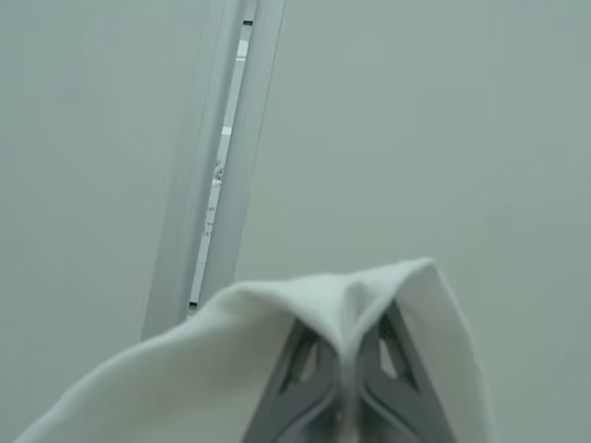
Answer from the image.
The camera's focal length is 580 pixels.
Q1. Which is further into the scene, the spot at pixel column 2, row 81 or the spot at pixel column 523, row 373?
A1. The spot at pixel column 2, row 81.

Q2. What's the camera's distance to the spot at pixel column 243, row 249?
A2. Roughly 565 mm.

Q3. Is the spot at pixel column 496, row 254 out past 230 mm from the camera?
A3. Yes.

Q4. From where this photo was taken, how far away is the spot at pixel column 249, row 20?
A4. Roughly 595 mm.

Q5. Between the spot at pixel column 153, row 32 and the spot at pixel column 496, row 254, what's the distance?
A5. Roughly 402 mm.

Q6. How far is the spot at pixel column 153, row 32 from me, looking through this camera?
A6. Roughly 597 mm.

